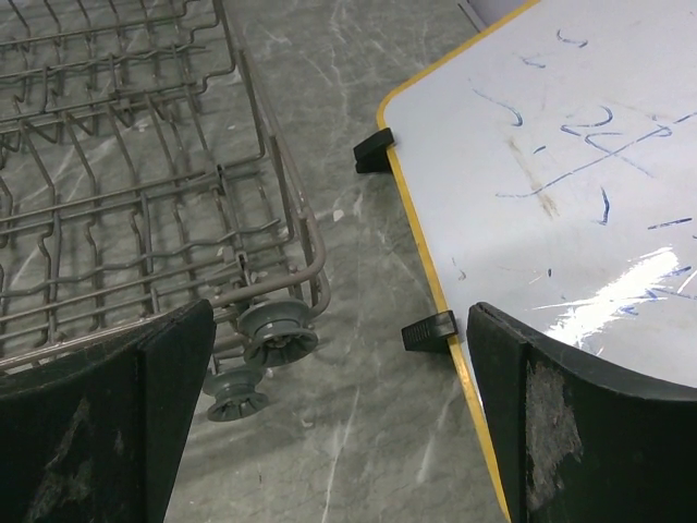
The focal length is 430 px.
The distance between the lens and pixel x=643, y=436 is 6.3 centimetres.
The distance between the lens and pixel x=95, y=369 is 8.1 centimetres.
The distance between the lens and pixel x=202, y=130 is 36.2 centimetres.
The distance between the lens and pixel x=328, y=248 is 29.5 centimetres.
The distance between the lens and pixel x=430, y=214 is 26.7 centimetres.
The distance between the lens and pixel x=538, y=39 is 27.4 centimetres.
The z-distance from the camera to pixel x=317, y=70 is 41.2 centimetres.
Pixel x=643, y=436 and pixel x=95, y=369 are 9.5 centimetres apart.
